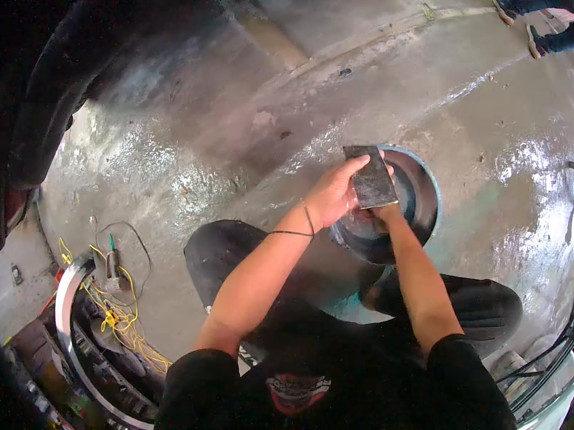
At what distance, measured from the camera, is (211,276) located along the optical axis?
364 millimetres

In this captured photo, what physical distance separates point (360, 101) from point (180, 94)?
0.630 m

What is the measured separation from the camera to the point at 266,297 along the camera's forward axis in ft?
1.076

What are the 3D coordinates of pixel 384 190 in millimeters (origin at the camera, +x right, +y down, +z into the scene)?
(161, -43, 341)

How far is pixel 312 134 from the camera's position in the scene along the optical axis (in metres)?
0.631

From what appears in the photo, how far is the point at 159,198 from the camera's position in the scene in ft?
2.415

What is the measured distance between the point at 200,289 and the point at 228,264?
0.084 m

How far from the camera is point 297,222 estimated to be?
349mm

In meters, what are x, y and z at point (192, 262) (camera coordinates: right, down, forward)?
(-0.176, 0.084, 0.376)

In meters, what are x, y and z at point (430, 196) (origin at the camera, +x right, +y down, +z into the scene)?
(0.327, -0.045, 0.430)

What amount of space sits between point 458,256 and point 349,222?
0.546m

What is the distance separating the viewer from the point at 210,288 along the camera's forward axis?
36.8 centimetres

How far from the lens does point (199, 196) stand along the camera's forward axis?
0.704m

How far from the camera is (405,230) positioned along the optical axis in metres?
0.425

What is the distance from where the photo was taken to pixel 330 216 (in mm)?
360

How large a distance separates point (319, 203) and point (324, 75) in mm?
517
